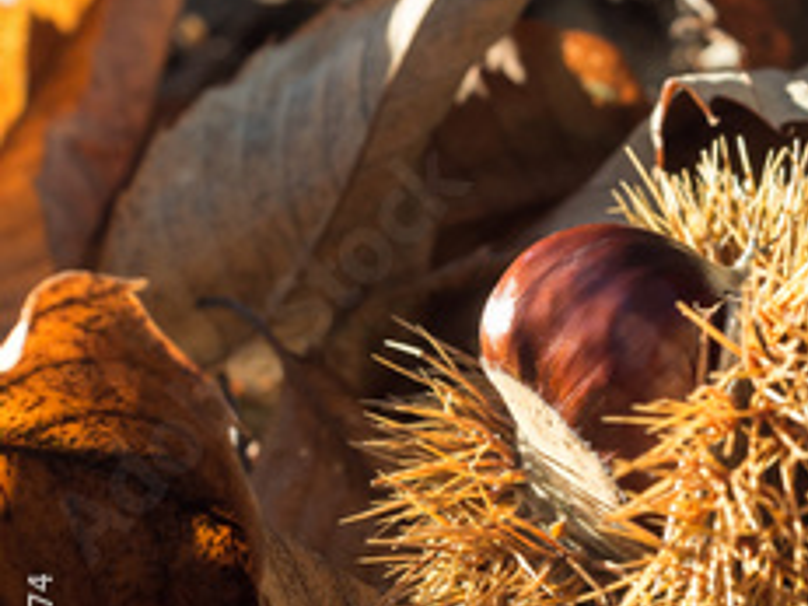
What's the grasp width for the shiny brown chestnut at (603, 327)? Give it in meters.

About 0.026 m, judging by the image.

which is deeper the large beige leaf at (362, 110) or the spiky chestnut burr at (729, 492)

Looks like the large beige leaf.

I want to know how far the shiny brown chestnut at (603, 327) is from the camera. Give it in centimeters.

I'd say 27.4 cm.

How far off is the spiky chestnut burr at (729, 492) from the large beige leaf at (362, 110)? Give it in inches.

Roughly 3.3 in.

